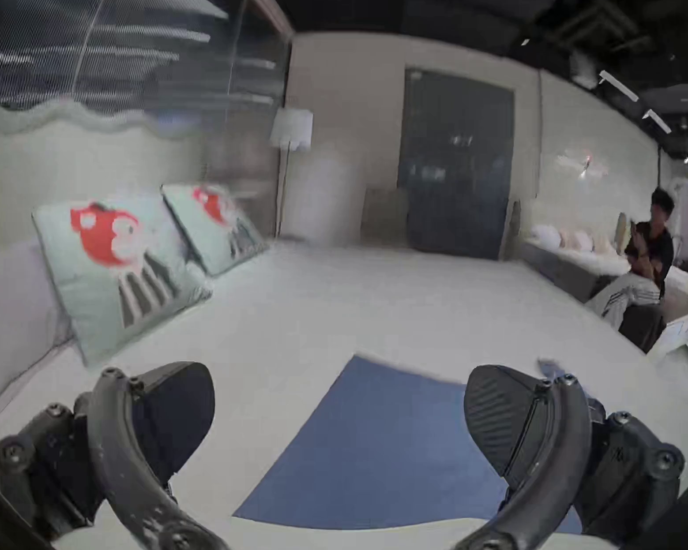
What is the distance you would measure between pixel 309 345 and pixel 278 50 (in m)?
2.987

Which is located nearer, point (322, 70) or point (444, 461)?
point (444, 461)

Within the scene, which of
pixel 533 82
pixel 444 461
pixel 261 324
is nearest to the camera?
pixel 444 461

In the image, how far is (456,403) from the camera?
15.08 inches

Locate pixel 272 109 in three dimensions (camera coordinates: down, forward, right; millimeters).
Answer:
(-1755, 2212, -767)

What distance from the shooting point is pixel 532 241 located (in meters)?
2.313

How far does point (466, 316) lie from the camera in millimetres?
697

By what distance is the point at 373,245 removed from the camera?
6.119 ft

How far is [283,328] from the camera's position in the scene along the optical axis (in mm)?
589

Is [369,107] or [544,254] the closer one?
[544,254]

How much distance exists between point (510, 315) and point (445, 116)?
2615 millimetres

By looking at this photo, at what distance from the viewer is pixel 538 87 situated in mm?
1988

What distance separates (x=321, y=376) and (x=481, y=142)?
3092 mm

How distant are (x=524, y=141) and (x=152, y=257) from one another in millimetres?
3654

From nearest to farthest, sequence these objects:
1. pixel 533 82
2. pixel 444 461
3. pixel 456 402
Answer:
1. pixel 444 461
2. pixel 456 402
3. pixel 533 82

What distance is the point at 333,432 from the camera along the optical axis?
334mm

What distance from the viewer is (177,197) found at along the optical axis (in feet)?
2.570

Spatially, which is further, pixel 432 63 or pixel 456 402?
pixel 432 63

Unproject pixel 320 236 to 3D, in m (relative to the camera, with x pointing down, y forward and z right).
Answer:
(-0.448, 2.901, -0.274)

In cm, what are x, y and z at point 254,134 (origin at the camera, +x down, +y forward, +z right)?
(-128.2, 197.0, -83.4)

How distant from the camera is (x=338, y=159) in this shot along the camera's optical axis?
8.549 ft

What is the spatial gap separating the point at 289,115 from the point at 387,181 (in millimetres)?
1319

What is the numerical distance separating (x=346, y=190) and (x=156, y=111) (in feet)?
6.988
